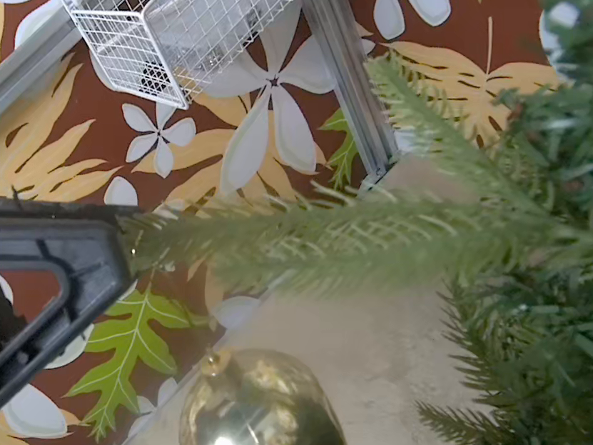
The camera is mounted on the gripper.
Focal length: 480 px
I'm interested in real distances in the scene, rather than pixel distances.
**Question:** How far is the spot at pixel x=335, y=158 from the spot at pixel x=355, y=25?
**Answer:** 166 mm

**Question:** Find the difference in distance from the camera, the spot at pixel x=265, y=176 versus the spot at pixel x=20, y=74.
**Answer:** 262 mm

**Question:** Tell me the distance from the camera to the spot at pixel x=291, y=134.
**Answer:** 721 mm

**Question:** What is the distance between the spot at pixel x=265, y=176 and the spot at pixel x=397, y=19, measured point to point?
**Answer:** 226 mm

